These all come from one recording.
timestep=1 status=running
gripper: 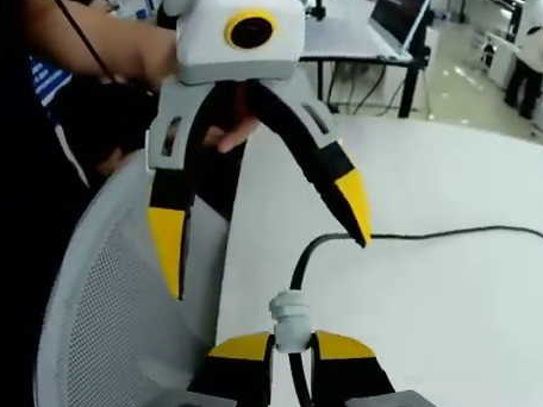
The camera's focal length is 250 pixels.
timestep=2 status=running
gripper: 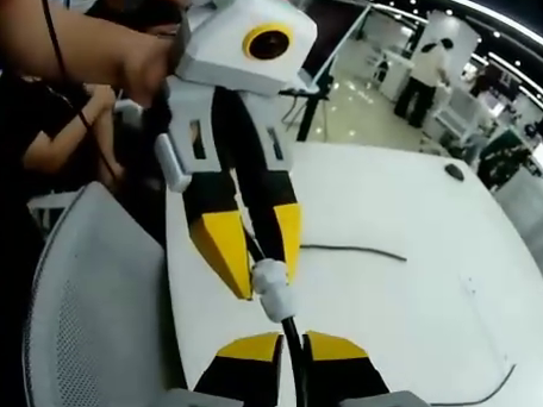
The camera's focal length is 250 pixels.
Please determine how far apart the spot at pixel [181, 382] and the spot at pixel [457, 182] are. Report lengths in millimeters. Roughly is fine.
996
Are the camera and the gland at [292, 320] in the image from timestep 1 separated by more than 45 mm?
yes
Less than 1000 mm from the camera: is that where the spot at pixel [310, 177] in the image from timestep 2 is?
yes
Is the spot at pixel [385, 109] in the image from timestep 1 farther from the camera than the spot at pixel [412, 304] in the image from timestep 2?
yes
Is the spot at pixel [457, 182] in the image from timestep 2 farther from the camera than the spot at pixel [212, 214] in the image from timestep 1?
yes
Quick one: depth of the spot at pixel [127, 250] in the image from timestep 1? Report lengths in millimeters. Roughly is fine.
234
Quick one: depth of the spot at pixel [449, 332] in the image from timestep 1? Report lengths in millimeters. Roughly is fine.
228
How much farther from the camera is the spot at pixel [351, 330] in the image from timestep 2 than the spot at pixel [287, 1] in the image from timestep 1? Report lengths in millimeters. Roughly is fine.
229
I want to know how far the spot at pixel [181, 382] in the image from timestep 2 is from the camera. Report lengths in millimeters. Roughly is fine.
249
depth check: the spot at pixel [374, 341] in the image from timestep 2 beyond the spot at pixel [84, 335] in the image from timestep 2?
yes
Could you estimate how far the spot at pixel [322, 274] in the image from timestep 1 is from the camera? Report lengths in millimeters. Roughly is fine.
303
